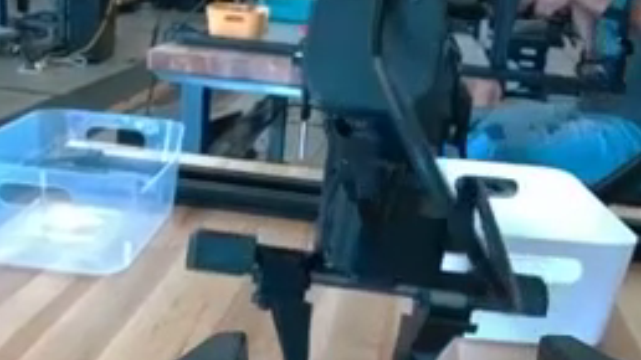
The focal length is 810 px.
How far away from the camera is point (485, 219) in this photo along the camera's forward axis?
0.390 meters

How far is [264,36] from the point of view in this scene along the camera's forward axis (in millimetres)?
2222

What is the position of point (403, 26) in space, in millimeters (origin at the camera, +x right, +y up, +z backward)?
(36, 65, -349)

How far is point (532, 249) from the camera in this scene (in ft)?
1.776

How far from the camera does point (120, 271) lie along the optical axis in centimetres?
62.3

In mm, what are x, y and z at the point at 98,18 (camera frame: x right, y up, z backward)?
(-1229, 888, -4542)

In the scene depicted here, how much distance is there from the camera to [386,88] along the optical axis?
343 mm

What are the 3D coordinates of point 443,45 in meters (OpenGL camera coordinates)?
(0.054, 0.058, -0.354)

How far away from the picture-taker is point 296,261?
0.396 meters

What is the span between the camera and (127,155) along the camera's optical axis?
2.491 feet

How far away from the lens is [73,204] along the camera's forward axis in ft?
2.025

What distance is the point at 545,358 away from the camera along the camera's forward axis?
0.337 feet

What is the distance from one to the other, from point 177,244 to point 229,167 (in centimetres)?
18.1

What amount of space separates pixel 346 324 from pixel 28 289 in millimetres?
231

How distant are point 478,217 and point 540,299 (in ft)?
0.194
